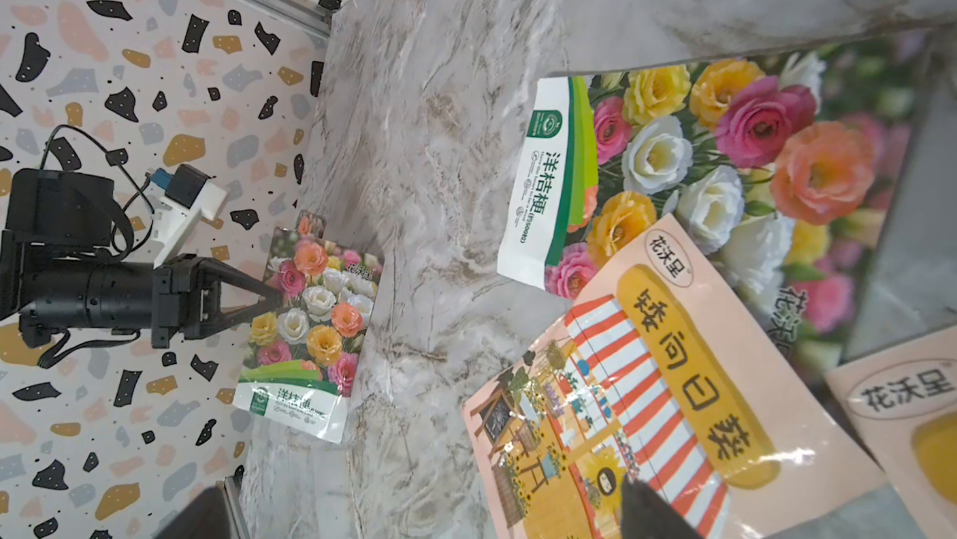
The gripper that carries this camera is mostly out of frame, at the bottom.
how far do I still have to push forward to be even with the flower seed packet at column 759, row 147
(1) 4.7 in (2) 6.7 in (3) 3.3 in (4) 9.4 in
(1) 4.7 in
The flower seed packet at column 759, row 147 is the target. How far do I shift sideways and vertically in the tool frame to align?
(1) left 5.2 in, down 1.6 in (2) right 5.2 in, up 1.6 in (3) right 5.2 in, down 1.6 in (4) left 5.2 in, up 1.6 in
(2) right 5.2 in, up 1.6 in
